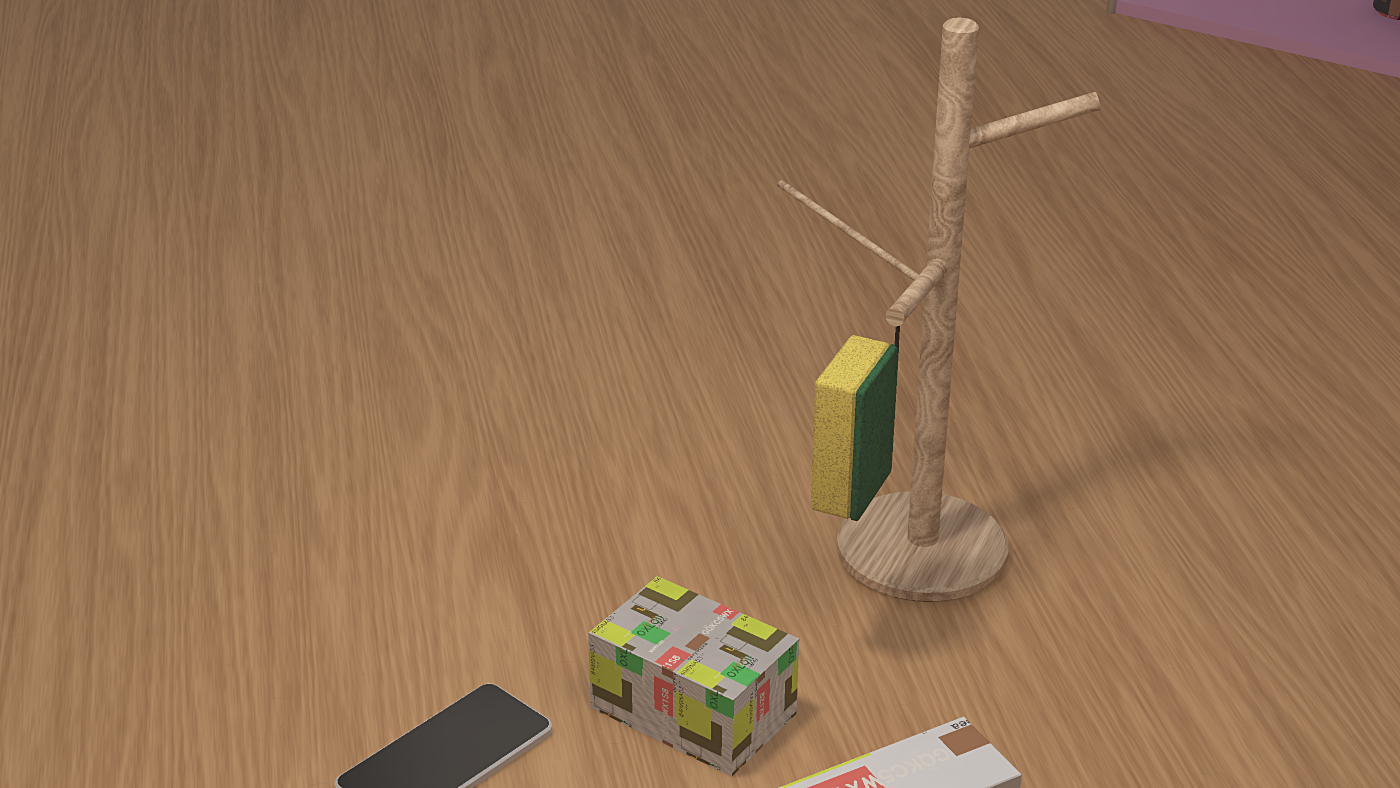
Input: The sponge at pixel (854, 427) — depth?
Output: 1.44 m
Input: How far from the sponge at pixel (854, 427) is the box at pixel (694, 674)?
Output: 0.20 m
Input: Depth-wise, point (897, 518) or the box at pixel (694, 674): which comes first?
Output: the box at pixel (694, 674)
Input: Say the depth of point (695, 708).
Output: 1.45 m
Input: Depth estimate for point (1140, 209), please.
Output: 2.18 m
Input: I'd like the distance from the camera to point (947, 328).
Output: 1.56 m
Input: Tell me how far into the scene point (997, 627) sits, measured from the camera.
Output: 1.60 m
Input: In this photo, does point (540, 147) lie less than 5 m from the point the shot was taken from? Yes or no?
Output: yes
